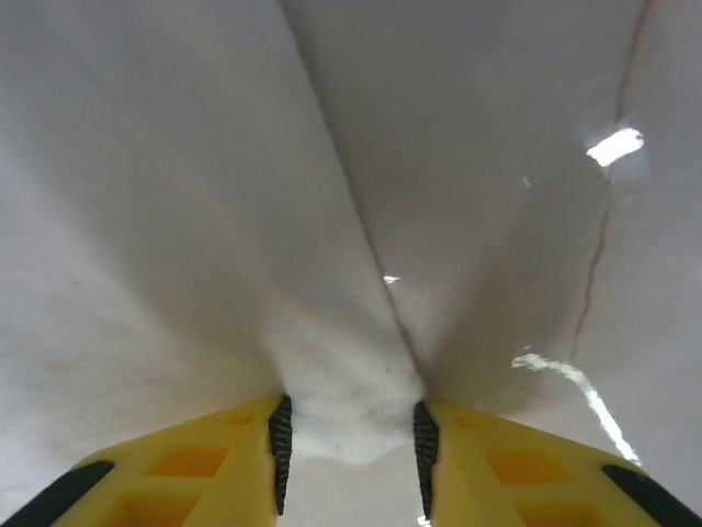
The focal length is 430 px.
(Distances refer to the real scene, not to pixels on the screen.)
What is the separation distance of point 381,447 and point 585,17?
0.09 m

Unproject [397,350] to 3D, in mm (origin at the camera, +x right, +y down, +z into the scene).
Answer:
(9, 16, 81)

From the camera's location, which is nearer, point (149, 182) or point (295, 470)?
point (149, 182)

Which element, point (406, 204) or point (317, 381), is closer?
point (406, 204)

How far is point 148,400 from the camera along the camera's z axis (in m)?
0.10

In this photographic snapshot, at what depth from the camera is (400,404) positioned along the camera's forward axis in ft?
0.30

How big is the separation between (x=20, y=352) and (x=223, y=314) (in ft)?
0.16

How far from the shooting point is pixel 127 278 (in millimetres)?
76

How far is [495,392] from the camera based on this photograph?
86mm

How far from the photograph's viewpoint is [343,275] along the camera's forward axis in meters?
0.07

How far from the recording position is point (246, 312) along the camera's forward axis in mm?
78

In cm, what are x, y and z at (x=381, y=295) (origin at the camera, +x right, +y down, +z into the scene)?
(0.6, 0.6, 7.4)

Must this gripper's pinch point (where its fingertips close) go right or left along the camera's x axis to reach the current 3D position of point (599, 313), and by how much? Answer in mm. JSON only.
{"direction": "right", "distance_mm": 42}

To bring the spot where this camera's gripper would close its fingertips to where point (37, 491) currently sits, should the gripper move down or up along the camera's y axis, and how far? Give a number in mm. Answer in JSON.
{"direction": "down", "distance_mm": 32}

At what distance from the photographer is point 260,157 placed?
6.1 cm

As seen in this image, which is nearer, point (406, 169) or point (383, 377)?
point (406, 169)

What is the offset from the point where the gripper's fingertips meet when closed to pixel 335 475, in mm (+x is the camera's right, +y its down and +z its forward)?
(-5, 20, 14)

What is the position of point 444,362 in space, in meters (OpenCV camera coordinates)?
(0.018, 0.019, 0.083)

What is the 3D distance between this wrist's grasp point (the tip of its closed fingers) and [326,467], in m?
0.02

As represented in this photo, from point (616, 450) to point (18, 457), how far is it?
148 millimetres

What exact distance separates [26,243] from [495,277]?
0.260ft

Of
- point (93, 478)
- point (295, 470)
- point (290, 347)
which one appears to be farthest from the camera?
point (295, 470)

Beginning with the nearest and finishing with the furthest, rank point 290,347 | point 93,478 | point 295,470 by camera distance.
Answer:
point 93,478
point 290,347
point 295,470

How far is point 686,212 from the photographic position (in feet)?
0.20

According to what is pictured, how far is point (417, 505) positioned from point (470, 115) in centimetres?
10.1

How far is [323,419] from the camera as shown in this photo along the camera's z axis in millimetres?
95
